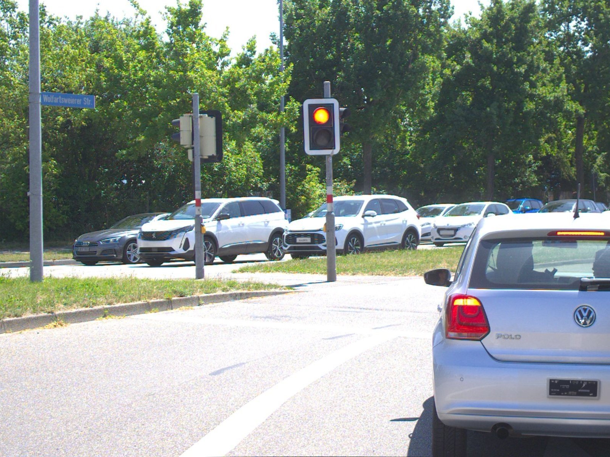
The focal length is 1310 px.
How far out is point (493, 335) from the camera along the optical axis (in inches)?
281

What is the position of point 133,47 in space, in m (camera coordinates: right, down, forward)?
(-5.43, -5.70, 41.39)

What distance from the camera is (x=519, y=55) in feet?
183

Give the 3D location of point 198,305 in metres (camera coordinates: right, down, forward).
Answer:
(-1.48, 1.07, 18.18)

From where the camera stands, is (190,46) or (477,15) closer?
(190,46)

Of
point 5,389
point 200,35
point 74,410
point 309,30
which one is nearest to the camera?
point 74,410

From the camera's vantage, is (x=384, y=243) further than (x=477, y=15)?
No

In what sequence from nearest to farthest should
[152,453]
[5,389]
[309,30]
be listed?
[152,453] → [5,389] → [309,30]

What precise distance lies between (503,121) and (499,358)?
49.0 m

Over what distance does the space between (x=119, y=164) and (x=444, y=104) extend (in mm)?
13355

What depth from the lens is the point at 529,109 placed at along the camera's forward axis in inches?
2259

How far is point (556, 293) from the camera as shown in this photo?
334 inches

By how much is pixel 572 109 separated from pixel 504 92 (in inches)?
132

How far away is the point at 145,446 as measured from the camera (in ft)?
27.2

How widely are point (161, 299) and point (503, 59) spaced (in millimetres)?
40315

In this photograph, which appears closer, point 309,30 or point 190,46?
point 190,46

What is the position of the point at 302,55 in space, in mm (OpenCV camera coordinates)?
(-97, -6210, 47005)

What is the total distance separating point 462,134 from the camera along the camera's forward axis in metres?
55.2

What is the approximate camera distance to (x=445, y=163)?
5682 cm

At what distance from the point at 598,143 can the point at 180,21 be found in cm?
3478

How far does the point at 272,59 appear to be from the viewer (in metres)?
43.2

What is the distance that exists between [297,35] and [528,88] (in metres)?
13.2

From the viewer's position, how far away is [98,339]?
570 inches
